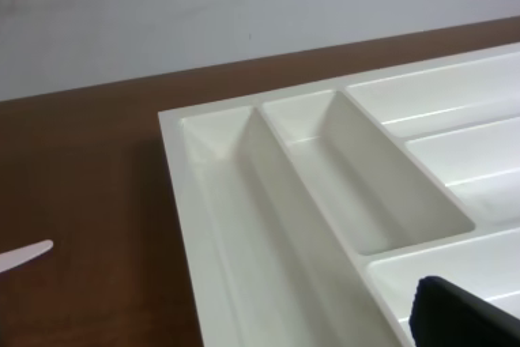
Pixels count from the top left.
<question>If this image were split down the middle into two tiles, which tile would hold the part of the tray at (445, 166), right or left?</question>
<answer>right</answer>
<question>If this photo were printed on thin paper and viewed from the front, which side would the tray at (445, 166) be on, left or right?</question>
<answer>right</answer>
